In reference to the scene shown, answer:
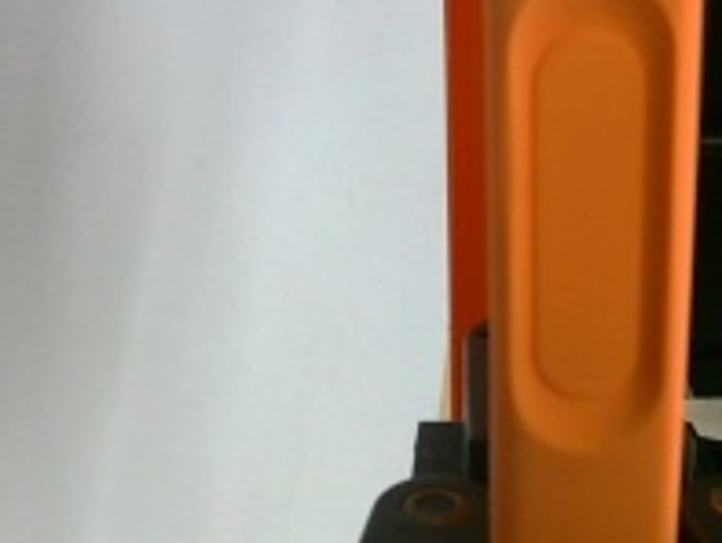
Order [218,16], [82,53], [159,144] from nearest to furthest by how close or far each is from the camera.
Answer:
[82,53]
[159,144]
[218,16]

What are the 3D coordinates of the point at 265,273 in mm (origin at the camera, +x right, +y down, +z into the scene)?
(-30, 1, 269)

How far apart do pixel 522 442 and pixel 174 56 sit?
0.630 ft

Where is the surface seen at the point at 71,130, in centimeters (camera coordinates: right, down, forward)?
(-6.4, -3.1, 19.3)

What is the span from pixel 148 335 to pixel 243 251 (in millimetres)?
49

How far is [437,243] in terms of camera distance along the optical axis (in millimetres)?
422

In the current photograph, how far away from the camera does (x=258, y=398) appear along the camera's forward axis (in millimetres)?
268

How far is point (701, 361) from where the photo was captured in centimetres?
155.9

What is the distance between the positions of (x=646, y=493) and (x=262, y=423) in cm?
22.4

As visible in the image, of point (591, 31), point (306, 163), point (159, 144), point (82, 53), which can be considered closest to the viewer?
point (591, 31)

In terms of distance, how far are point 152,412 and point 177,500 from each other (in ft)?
0.096

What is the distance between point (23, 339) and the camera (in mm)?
182

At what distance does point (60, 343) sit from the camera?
19.1cm

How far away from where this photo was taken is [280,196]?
278mm

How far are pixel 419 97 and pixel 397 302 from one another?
0.325ft

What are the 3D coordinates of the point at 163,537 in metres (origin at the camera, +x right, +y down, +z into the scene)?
(-0.054, 0.074, 0.225)

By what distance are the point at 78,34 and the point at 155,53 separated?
0.086 ft

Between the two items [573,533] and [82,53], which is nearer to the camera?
[573,533]

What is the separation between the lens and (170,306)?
226mm

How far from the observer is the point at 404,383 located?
15.23 inches

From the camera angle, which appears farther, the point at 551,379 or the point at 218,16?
the point at 218,16

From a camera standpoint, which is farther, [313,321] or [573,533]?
[313,321]

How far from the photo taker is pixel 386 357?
0.367 meters
